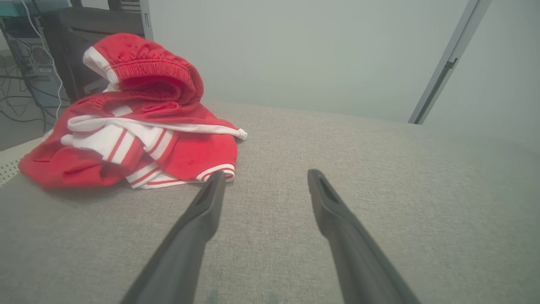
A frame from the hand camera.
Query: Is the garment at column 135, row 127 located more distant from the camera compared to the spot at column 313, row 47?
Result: no
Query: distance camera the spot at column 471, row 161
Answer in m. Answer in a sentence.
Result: It's about 0.354 m away.
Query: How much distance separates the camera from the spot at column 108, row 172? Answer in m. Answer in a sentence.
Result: I'd say 0.210 m.
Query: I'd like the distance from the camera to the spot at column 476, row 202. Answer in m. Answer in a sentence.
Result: I'd estimate 0.268 m.
